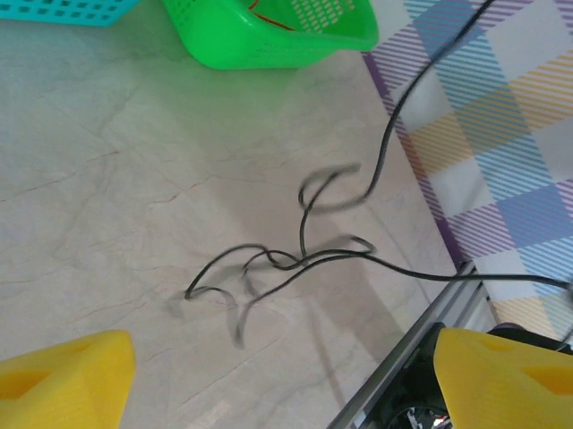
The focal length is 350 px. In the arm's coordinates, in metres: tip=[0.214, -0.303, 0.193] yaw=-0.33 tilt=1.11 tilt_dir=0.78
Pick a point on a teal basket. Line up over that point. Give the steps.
Teal basket: at (52, 13)
Spot straight below the gripper: (89, 374)
Error right in the image: about -0.084 m
Error up in the image: about 0.220 m
Image right, in the arm's axes = (cos(yaw), sin(yaw)) = (cos(-0.33), sin(-0.33)) = (0.946, -0.324)
Image up, in the arm's axes = (-sin(yaw), cos(yaw)) = (0.324, 0.946)
Move = error right * image right + error up * image up = -0.084 * (0.946, -0.324) + 0.220 * (0.324, 0.946) = (-0.008, 0.235) m
New position = tip + move = (0.214, -0.303) + (-0.008, 0.235) = (0.206, -0.068) m
Distance to move = sqrt((-0.008)^2 + 0.235^2) = 0.235 m
Lined up before the move (within 0.02 m)? 0.235 >= 0.02, so no
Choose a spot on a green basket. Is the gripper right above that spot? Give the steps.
Green basket: at (227, 35)
Spot straight below the gripper: (89, 374)
Error right in the image: about 0.026 m
Error up in the image: about 0.253 m
Image right, in the arm's axes = (cos(yaw), sin(yaw)) = (cos(-0.33), sin(-0.33)) = (0.946, -0.324)
Image up, in the arm's axes = (-sin(yaw), cos(yaw)) = (0.324, 0.946)
Move = error right * image right + error up * image up = 0.026 * (0.946, -0.324) + 0.253 * (0.324, 0.946) = (0.107, 0.231) m
New position = tip + move = (0.214, -0.303) + (0.107, 0.231) = (0.321, -0.072) m
Distance to move = sqrt(0.107^2 + 0.231^2) = 0.255 m
Lined up (within 0.02 m)? 0.255 >= 0.02, so no
